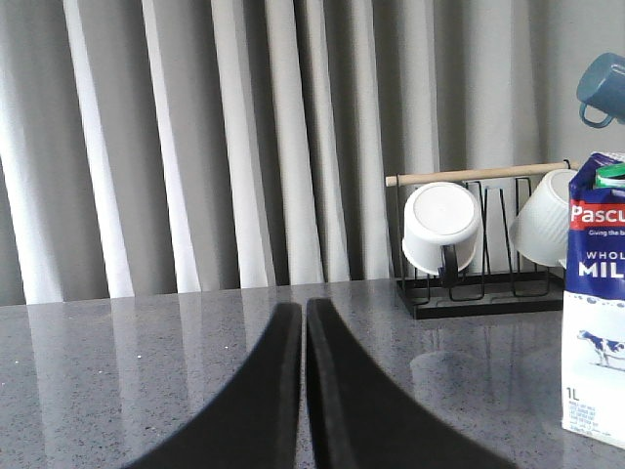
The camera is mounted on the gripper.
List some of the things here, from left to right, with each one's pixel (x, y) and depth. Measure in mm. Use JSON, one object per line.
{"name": "white mug", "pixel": [442, 220], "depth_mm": 564}
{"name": "black dish rack", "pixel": [526, 286], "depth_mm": 670}
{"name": "white mug", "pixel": [539, 232], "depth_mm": 589}
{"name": "milk carton", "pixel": [593, 363], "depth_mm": 339}
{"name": "blue mug", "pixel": [602, 86], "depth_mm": 608}

